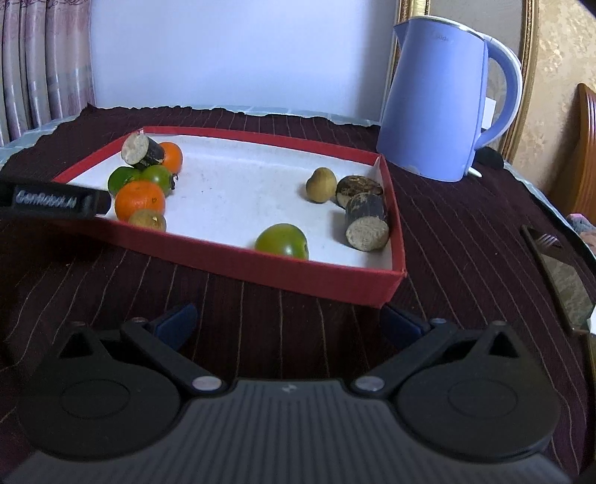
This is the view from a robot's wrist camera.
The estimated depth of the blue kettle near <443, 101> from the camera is 29.7 cm.
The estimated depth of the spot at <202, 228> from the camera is 21.6 cm.
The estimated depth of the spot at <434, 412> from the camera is 4.2 cm.
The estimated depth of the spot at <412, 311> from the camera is 16.4 cm.
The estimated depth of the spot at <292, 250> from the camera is 16.4 cm.
